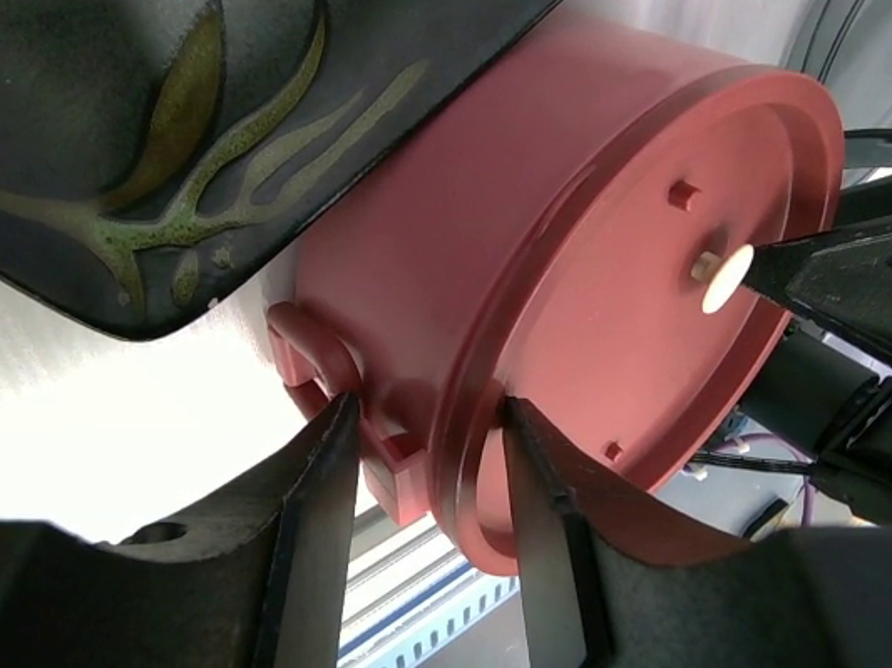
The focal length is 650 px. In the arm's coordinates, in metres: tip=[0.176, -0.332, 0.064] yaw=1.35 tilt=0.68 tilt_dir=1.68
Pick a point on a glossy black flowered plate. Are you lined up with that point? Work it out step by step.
Glossy black flowered plate: pixel (143, 99)
Going straight down, the gripper lands at: (436, 415)
Error right in the picture: about -0.036 m
Error up in the picture: about 0.068 m
Picture right, in the arm's axes = (cos(yaw), sin(yaw)) = (cos(1.35), sin(1.35)) = (0.219, 0.976)
Picture up, in the arm's axes = (-sin(yaw), cos(yaw)) = (-0.976, 0.219)
Move = error right * picture right + error up * picture up = -0.036 * (0.219, 0.976) + 0.068 * (-0.976, 0.219) = (-0.074, -0.020) m
Goal = tip + move = (0.176, -0.332) + (-0.074, -0.020) = (0.102, -0.352) m
Distance to move = sqrt((-0.074)^2 + (-0.020)^2) = 0.077 m
Lined up (within 0.02 m)? 0.077 >= 0.02, so no
